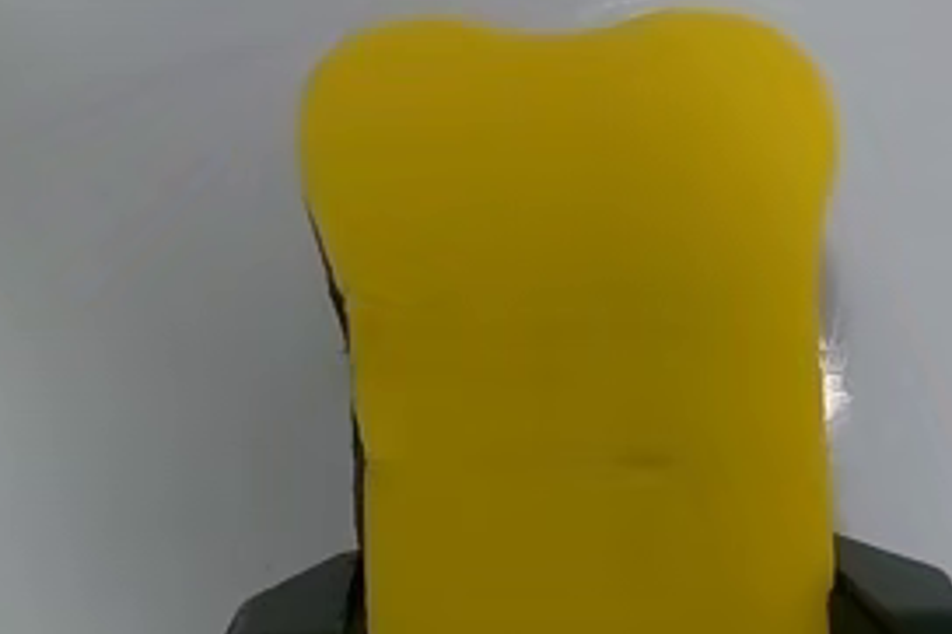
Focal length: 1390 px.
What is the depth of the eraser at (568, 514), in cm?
8.6
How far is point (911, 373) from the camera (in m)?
0.109
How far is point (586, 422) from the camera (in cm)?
8.6
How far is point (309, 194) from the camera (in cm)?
9.1
